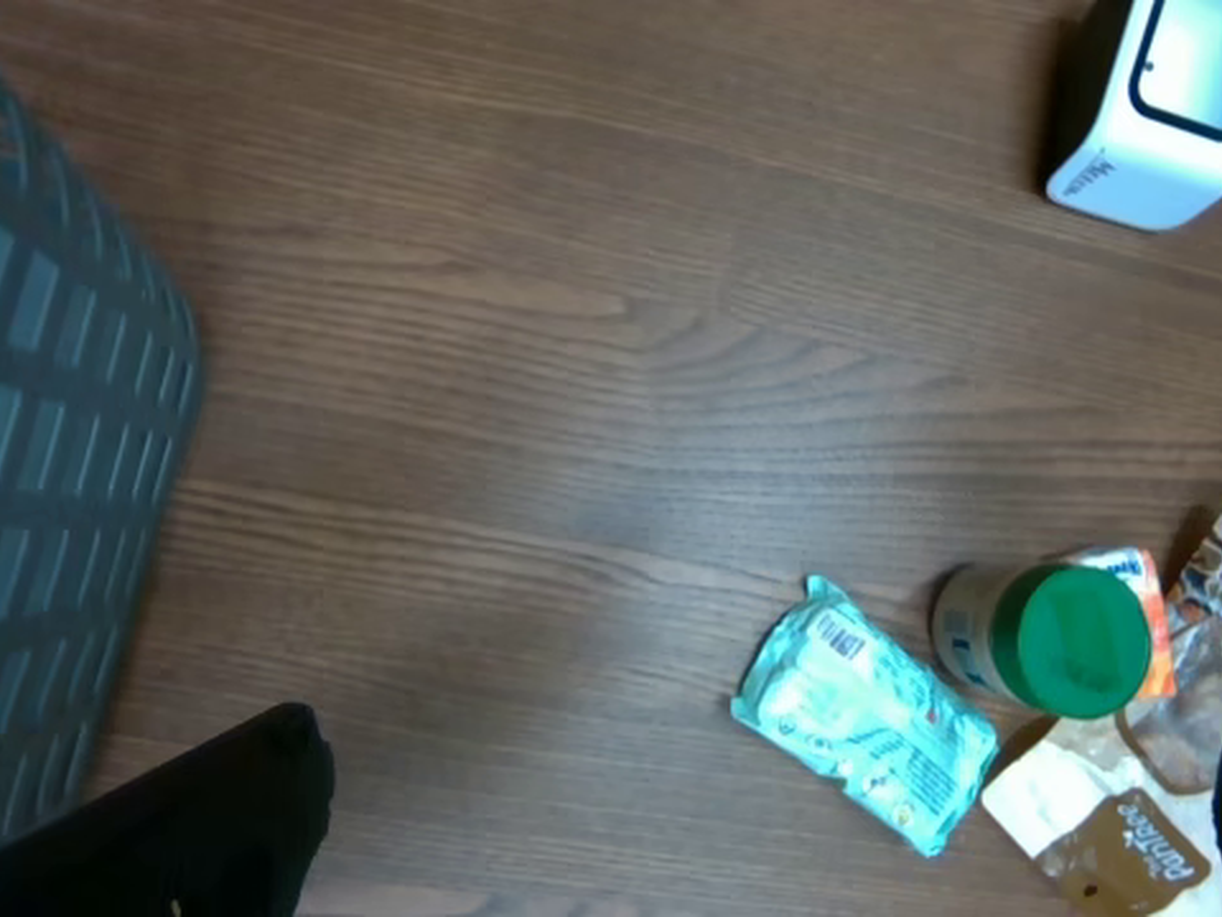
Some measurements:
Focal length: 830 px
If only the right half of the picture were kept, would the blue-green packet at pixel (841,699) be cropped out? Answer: No.
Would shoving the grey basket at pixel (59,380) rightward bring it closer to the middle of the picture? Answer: Yes.
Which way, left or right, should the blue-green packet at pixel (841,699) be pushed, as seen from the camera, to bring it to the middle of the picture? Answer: Left.
